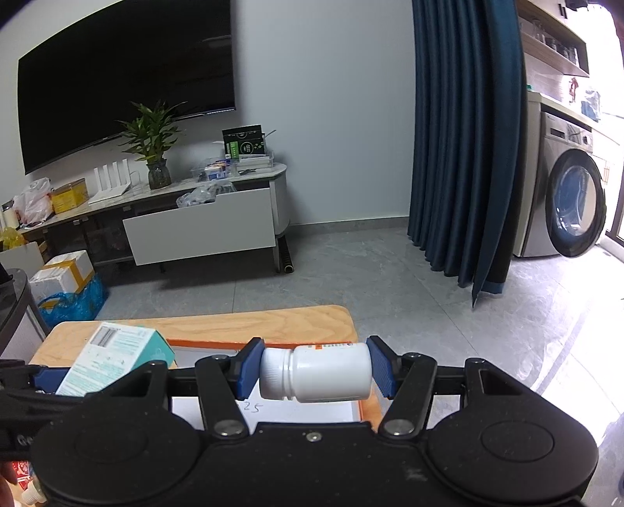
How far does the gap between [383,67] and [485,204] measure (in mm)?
869

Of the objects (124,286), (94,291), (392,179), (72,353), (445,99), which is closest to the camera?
(72,353)

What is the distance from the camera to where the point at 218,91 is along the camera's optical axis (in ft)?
3.619

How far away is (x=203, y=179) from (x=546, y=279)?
5.641ft

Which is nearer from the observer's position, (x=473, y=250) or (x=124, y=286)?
(x=473, y=250)

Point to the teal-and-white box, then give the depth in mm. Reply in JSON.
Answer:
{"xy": [113, 359], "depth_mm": 152}

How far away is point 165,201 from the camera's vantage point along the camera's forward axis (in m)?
1.055

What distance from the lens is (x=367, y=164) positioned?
1.461 metres

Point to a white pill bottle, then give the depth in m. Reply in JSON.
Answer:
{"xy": [320, 374], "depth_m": 0.119}

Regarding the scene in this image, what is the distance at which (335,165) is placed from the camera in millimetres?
1450

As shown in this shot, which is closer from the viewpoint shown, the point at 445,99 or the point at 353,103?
the point at 445,99

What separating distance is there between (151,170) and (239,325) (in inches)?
41.74

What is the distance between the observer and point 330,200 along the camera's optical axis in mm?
1553

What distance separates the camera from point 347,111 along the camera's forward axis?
1293 mm

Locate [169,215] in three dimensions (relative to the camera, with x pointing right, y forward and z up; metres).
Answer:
(-0.545, 0.981, 0.220)

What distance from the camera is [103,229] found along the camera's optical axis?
1088mm

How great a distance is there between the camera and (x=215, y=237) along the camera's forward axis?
106.4 cm

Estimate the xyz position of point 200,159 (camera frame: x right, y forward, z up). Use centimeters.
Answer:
(-58.0, 132.4, 58.6)

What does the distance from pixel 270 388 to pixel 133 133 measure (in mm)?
1336
